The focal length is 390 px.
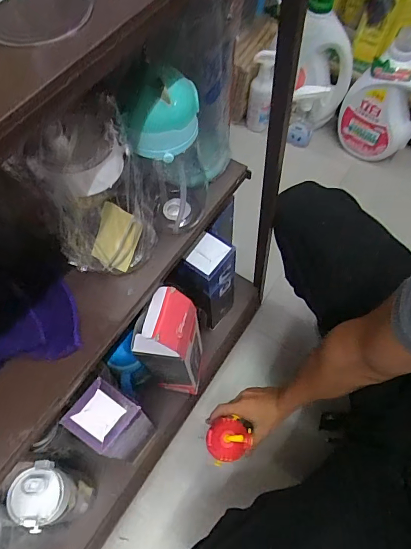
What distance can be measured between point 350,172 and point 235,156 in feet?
1.318

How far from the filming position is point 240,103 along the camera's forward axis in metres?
1.210

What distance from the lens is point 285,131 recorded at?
55.1 centimetres

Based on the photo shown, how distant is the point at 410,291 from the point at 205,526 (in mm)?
654

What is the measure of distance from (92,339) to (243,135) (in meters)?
1.068

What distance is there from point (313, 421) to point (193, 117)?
677mm

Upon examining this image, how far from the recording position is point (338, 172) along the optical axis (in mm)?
1166

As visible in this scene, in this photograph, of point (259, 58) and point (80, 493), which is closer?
point (80, 493)

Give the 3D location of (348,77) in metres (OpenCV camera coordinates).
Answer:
(0.405, -0.552, 1.104)

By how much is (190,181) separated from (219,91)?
114mm

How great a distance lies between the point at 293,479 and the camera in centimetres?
79.8

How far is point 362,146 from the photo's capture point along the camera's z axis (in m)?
1.138

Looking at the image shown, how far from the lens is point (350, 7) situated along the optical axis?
3.667 ft

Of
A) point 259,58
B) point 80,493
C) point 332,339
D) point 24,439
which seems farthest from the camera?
point 259,58

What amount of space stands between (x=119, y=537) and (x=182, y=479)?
6.08 inches

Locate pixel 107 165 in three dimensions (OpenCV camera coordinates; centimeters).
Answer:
(-7.9, -8.7, 32.3)

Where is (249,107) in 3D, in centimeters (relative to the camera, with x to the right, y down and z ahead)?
(14.0, -52.0, 123.5)

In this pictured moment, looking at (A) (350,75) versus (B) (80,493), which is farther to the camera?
(A) (350,75)

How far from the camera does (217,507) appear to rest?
0.780 m

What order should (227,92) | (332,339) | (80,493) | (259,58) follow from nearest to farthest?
1. (227,92)
2. (332,339)
3. (80,493)
4. (259,58)

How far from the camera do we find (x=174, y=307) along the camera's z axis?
481 millimetres

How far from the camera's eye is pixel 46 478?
1.682 feet

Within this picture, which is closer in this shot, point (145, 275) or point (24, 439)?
point (24, 439)
